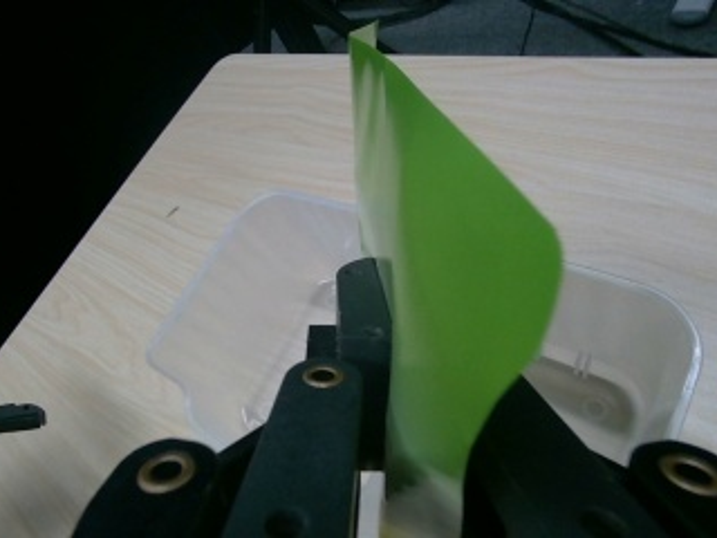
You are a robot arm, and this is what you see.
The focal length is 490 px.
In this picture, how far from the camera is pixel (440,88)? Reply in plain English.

About 418 mm from the camera.

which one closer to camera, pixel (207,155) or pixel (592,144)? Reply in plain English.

pixel (592,144)

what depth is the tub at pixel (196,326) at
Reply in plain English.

It's roughly 285 mm from the lens.

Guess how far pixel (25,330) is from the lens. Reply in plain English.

It's about 475 mm away.

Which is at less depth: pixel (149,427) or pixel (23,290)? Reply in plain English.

Pixel (149,427), it seems.

